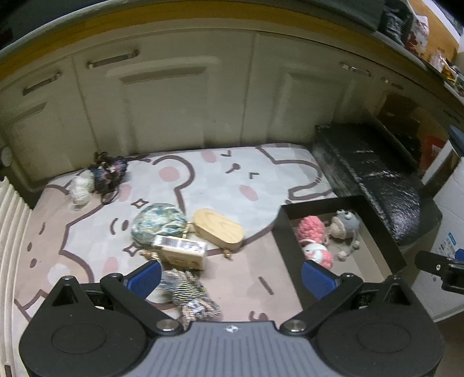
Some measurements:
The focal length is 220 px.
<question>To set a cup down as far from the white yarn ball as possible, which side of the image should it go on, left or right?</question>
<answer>right</answer>
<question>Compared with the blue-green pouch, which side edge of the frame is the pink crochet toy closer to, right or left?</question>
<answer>right</answer>
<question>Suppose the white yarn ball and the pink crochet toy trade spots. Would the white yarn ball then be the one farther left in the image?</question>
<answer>no</answer>
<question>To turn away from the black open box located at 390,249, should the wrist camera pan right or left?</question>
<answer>left</answer>
